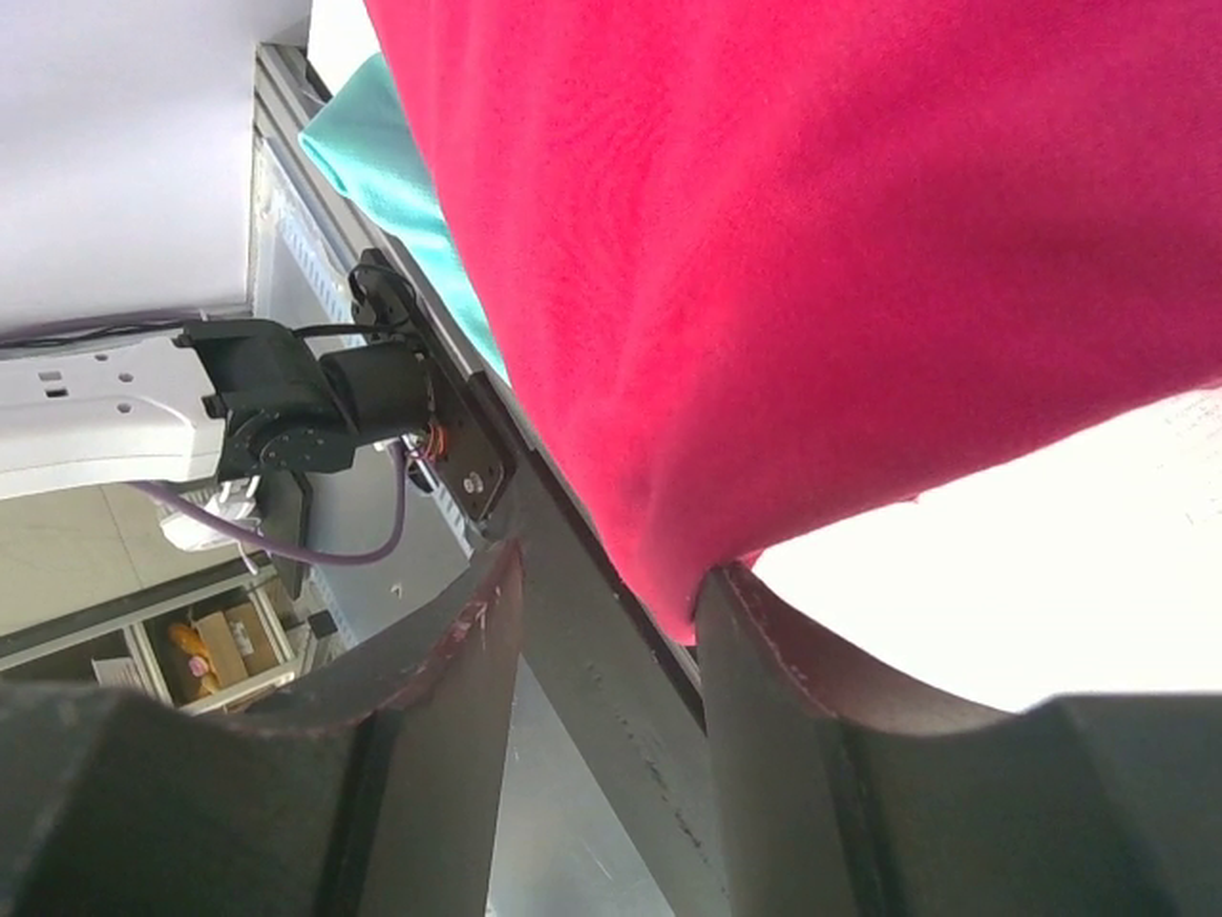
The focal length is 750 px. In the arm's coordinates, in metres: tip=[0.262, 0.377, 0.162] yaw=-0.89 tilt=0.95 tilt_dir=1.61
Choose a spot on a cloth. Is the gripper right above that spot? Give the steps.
Cloth: pixel (892, 239)
Spot straight below the gripper: (948, 409)
Gap right in the image ≈ 0.038 m (measured in the arm's xy plane; from this camera angle, the point appears left of the landing spot)
Gap up in the image ≈ 0.062 m
Image right, in the arm's axes = (cos(yaw), sin(yaw)) = (cos(-0.89), sin(-0.89)) = (0.629, -0.777)
Image up, in the arm's axes = (-sin(yaw), cos(yaw)) = (0.777, 0.629)
Move = gap right * image right + gap up * image up = 0.038 * (0.629, -0.777) + 0.062 * (0.777, 0.629) = (0.072, 0.009) m
New position = tip + move = (0.262, 0.377) + (0.072, 0.009) = (0.334, 0.386) m
Distance to move = sqrt(0.072^2 + 0.009^2) = 0.073 m
Lined up (within 0.02 m)? 0.073 >= 0.02, so no
